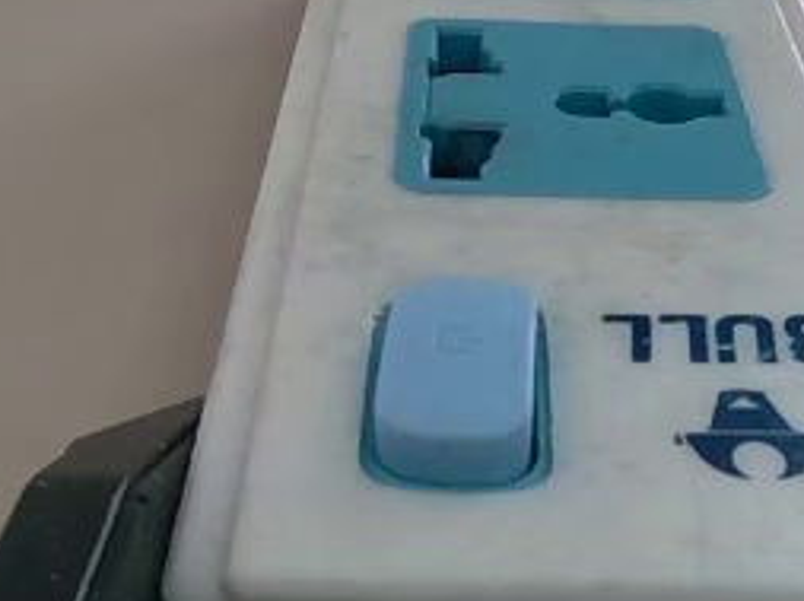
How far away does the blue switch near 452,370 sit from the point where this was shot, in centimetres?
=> 8.7 centimetres
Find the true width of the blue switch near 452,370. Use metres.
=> 0.011 metres
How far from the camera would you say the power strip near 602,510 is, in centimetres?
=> 8.2 centimetres
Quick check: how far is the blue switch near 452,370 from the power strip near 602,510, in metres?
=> 0.014 metres
